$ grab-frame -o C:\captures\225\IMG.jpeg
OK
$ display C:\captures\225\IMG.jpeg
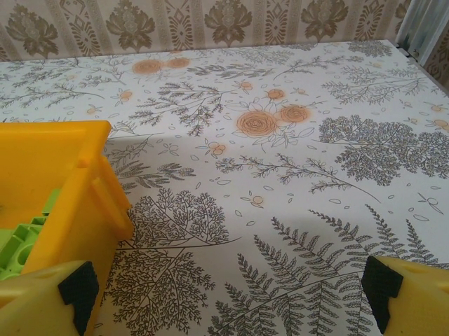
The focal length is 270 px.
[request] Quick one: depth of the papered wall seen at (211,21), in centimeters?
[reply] 39.2 cm.
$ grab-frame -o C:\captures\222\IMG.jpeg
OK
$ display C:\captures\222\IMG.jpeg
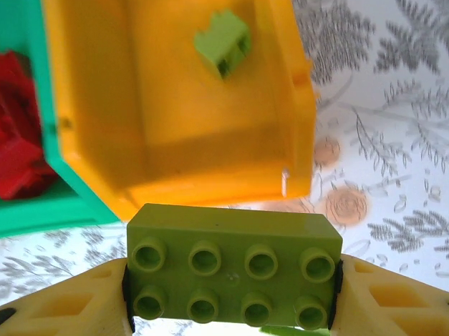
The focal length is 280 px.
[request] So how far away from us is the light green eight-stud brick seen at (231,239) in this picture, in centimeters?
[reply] 8.1 cm.
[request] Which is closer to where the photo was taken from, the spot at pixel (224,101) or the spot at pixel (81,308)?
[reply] The spot at pixel (81,308).
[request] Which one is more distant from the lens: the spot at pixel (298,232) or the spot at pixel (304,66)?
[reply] The spot at pixel (304,66).
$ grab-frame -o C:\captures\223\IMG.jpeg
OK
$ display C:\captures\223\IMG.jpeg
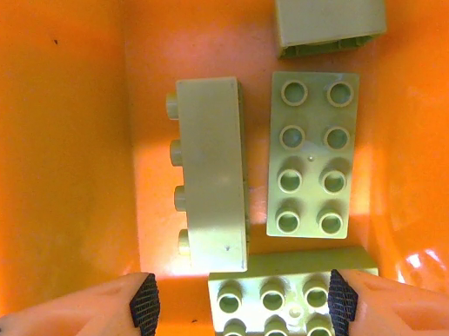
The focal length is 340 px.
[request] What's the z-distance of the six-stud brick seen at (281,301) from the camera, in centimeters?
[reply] 12.6 cm.
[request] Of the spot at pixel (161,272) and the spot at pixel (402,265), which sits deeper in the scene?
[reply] The spot at pixel (161,272).
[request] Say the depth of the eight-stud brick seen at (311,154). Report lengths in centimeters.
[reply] 12.4 cm.
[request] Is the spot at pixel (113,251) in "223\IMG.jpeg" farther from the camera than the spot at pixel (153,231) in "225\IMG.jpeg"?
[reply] Nope.
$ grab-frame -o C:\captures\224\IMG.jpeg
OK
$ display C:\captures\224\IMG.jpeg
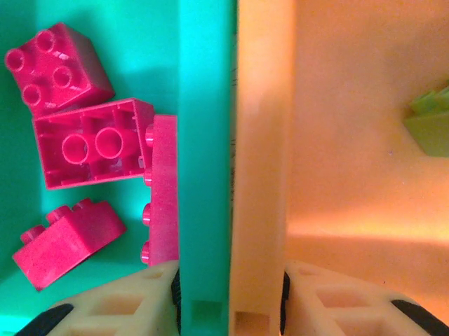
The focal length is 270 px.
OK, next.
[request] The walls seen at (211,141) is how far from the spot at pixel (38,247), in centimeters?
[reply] 11.0 cm.
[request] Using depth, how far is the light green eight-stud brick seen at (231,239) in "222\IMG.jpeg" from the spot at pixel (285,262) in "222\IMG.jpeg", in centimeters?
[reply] 1.7 cm.
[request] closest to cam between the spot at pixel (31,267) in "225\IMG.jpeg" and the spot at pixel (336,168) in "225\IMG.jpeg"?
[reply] The spot at pixel (31,267) in "225\IMG.jpeg".
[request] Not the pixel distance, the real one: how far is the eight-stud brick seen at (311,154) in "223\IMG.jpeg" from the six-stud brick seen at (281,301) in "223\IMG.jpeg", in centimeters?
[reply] 5.6 cm.
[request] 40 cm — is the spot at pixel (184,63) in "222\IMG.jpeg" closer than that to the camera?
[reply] Yep.
